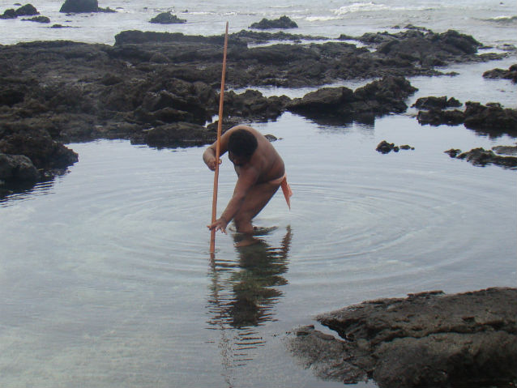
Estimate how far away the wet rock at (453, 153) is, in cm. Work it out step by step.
Endpoints: (443, 152), (460, 153)
True size ≈ 25.8 cm
Size in pixels = sqrt((460 - 443)^2 + (153 - 152)^2) = 17 px
Focal length ≈ 730 px
Distance from the camera = focal length * true size / size in pixels = 730 * 25.8 / 17 = 1107.9 cm
